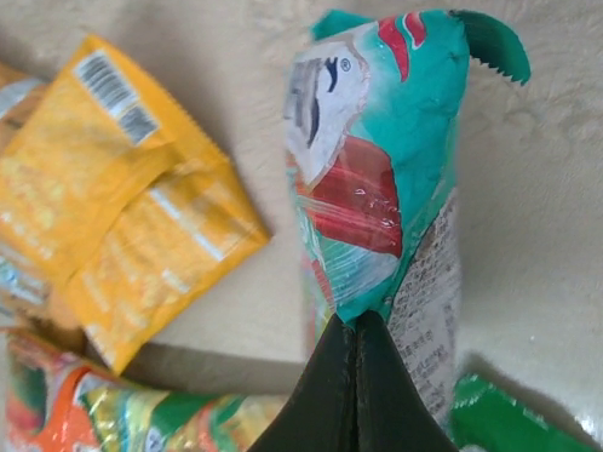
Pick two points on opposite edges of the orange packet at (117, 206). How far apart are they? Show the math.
Physical span: about 12.1 cm
Edges: (32, 116), (199, 294)
Span in pixels = sqrt((199 - 32)^2 + (294 - 116)^2) = 244 px
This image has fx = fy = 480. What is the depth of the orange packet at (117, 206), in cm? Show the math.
Depth = focal length * physical span / span in pixels = 480 * 12.1 / 244 = 23.8 cm
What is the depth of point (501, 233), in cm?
18.7
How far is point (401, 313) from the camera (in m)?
0.102
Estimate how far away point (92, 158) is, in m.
0.229
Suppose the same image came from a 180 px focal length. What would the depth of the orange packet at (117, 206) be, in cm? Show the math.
Depth = focal length * physical span / span in pixels = 180 * 12.1 / 244 = 8.9 cm
